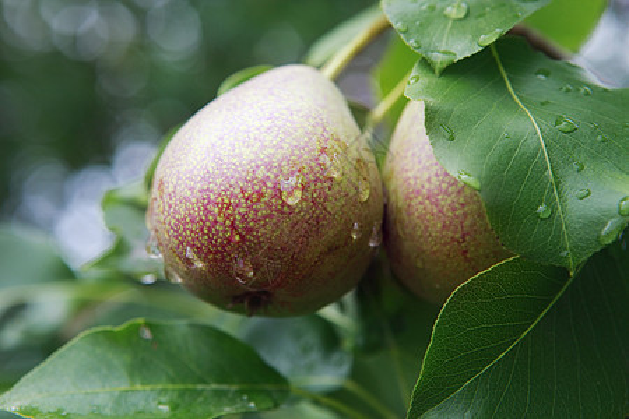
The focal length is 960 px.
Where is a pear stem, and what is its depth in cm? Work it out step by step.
Position in the image: (354, 48)
Endpoints: (323, 74), (386, 18)
Apparent size = sqrt((386 - 323)^2 + (74 - 18)^2) = 84 px
Physical size: about 2.6 cm
Distance from the camera = focal length * physical size / apparent size = 960 * 2.6 / 84 = 29.7 cm
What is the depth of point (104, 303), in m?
0.39
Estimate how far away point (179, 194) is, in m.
0.24
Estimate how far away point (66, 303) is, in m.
0.40
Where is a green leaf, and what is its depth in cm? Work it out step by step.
Position in the image: (301, 349)
Endpoints: (246, 324), (348, 373)
Apparent size = sqrt((348 - 246)^2 + (373 - 324)^2) = 113 px
Physical size: about 3.8 cm
Distance from the camera = focal length * physical size / apparent size = 960 * 3.8 / 113 = 32.3 cm
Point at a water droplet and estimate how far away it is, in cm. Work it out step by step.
Position in the image: (362, 180)
Endpoints: (361, 159), (364, 201)
Apparent size = sqrt((364 - 361)^2 + (201 - 159)^2) = 42 px
Physical size: about 1.1 cm
Distance from the camera = focal length * physical size / apparent size = 960 * 1.1 / 42 = 25.1 cm
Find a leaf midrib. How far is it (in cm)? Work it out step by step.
Position in the image: (544, 152)
Endpoints: (494, 43), (572, 273)
Apparent size = sqrt((572 - 494)^2 + (273 - 43)^2) = 243 px
Physical size: about 5.8 cm
Distance from the camera = focal length * physical size / apparent size = 960 * 5.8 / 243 = 22.9 cm
